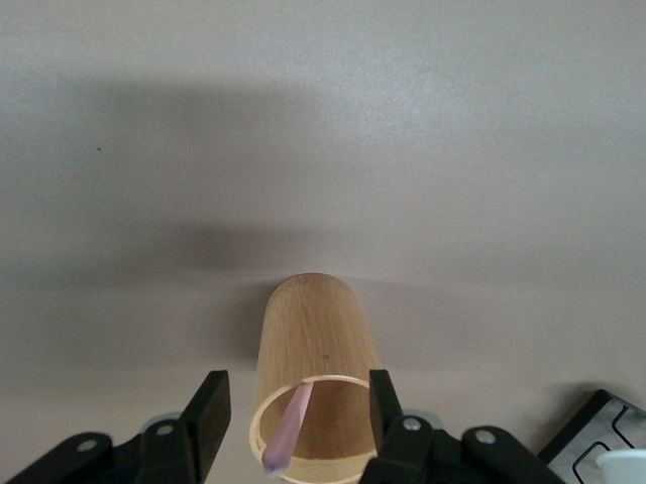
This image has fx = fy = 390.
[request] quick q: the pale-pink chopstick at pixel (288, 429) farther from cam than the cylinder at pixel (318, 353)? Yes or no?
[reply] No
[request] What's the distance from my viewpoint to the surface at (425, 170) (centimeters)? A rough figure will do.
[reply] Maybe 29cm.
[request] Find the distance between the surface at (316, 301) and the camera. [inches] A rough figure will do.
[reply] 11in from the camera.
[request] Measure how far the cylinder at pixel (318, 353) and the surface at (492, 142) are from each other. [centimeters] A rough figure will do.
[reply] ~20cm
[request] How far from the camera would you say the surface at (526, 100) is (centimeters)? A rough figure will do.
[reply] The depth is 28cm.
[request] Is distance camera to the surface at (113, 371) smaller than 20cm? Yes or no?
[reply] No
